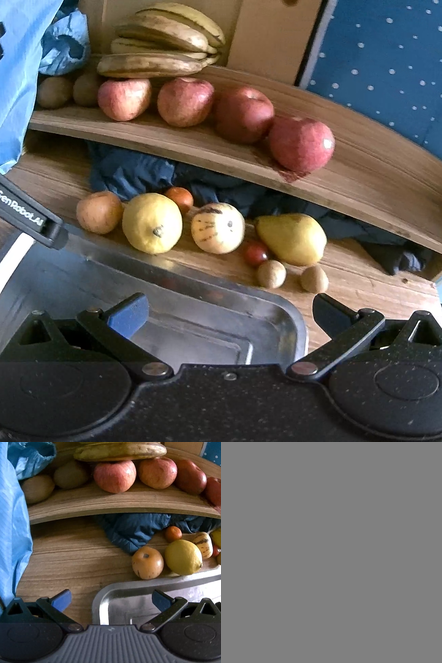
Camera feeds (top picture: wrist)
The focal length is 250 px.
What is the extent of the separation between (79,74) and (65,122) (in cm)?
8.7

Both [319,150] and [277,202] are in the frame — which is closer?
[319,150]

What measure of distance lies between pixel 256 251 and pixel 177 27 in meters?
0.254

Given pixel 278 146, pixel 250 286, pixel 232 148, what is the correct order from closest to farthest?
pixel 250 286, pixel 278 146, pixel 232 148

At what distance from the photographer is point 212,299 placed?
0.704 feet

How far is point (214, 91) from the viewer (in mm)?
284

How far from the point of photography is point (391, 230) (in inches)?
9.66

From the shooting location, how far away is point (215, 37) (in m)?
0.243

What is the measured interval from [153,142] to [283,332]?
0.229 m

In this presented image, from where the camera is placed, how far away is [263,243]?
24.9cm

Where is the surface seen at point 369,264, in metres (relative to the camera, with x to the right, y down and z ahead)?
(0.189, 0.053, 0.280)

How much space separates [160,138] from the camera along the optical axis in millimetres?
264

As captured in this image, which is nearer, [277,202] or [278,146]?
[278,146]

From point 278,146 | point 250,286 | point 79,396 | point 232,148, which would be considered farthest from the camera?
point 232,148

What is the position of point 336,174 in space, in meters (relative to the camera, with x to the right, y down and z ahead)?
(0.137, -0.057, 0.279)

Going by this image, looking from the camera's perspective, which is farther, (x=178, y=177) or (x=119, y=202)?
(x=178, y=177)

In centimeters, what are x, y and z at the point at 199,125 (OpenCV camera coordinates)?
(-2.6, -11.7, 29.5)

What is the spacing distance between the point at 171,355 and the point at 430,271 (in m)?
0.366

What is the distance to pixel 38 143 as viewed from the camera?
33.2 centimetres

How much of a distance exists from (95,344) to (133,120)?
0.279 meters

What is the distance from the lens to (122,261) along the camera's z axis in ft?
0.713

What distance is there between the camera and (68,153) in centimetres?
32.6

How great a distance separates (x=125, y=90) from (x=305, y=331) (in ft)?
0.994
